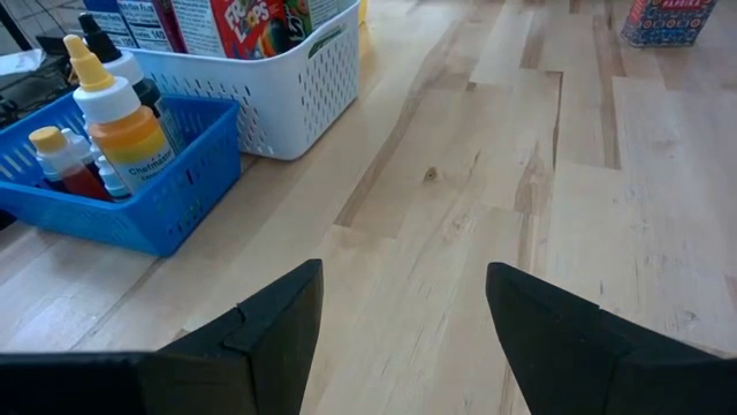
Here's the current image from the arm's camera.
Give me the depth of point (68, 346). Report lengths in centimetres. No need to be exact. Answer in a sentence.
The depth of point (68, 346) is 20cm.
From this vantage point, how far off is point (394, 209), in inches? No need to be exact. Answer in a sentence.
Point (394, 209) lies at roughly 10in from the camera.
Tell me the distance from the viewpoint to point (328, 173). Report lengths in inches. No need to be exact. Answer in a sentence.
Point (328, 173) has a depth from the camera of 11in.
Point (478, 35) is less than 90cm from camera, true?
yes
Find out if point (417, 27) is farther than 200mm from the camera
yes
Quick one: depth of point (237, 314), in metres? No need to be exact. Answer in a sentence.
Point (237, 314) sits 0.07m from the camera.
